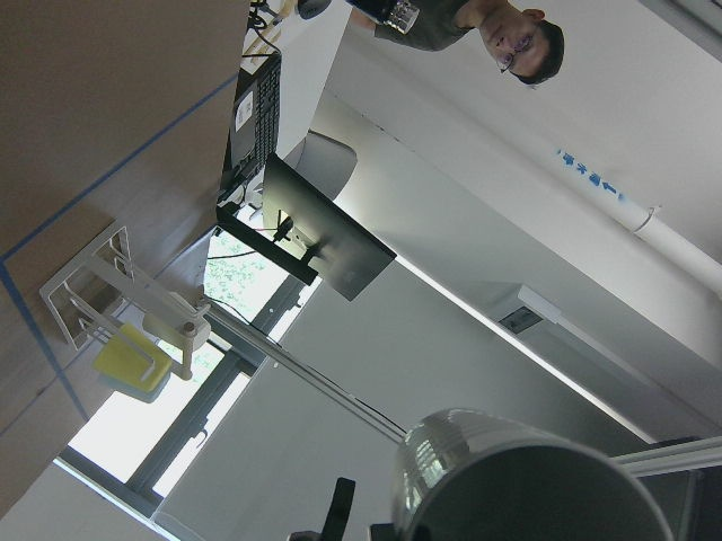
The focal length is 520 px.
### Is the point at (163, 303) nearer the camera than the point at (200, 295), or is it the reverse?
the point at (163, 303)

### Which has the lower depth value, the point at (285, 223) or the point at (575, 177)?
the point at (285, 223)

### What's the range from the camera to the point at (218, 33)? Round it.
around 2 ft

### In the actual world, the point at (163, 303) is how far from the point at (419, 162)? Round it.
around 6 ft

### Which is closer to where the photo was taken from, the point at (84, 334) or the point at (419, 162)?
the point at (84, 334)

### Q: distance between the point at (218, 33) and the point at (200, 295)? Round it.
around 3 ft

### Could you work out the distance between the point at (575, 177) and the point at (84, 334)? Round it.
around 7 ft

